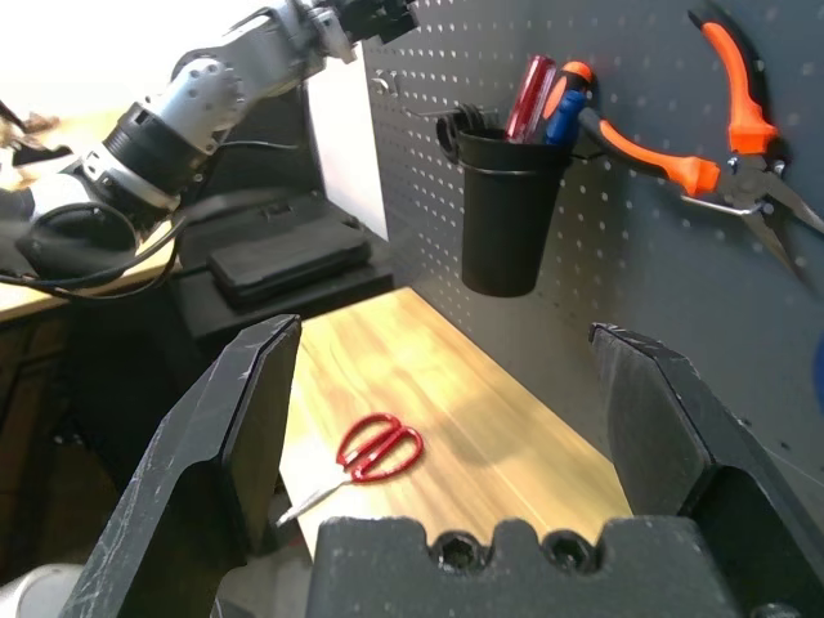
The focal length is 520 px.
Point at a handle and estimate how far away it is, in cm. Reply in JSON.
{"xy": [697, 174], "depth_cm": 28.1}
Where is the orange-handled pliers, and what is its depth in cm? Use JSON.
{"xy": [751, 187], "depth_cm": 27.3}
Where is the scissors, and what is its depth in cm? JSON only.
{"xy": [355, 464], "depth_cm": 52.8}
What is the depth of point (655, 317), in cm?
38.7
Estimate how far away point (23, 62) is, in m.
1.86
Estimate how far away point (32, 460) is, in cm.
144.8
